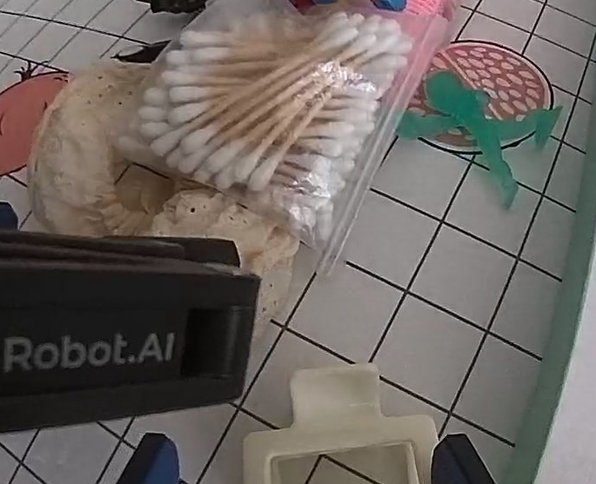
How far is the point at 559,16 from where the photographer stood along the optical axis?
0.226 m

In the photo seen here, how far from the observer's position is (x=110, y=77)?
177 mm

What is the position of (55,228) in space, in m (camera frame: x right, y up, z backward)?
(-0.082, 0.006, -0.168)

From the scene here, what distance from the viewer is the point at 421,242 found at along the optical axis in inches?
6.97

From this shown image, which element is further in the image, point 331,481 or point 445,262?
point 445,262

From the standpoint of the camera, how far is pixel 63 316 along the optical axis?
0.201ft

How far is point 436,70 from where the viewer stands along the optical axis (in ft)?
0.690

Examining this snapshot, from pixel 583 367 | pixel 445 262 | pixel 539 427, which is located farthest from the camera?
pixel 445 262

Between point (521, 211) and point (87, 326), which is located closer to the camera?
point (87, 326)

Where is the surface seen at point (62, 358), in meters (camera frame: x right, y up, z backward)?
(-0.029, -0.014, -0.061)

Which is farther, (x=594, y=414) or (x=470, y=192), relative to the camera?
(x=470, y=192)

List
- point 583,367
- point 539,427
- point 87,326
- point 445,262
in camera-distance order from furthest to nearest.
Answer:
1. point 445,262
2. point 583,367
3. point 539,427
4. point 87,326

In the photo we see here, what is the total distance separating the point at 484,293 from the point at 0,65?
0.860 feet

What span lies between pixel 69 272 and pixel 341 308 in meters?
0.116

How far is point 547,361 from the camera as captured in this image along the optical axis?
0.481 feet

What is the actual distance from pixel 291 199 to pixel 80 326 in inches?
3.85

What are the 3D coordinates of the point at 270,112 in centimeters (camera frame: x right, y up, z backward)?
(-0.8, 3.8, -15.4)

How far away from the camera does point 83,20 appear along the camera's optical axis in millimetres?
254

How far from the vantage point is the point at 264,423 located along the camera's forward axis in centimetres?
15.5

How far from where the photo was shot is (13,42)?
256 mm

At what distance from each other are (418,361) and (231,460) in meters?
0.065

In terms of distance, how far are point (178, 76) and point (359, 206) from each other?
0.241 feet

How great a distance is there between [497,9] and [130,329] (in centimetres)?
23.5
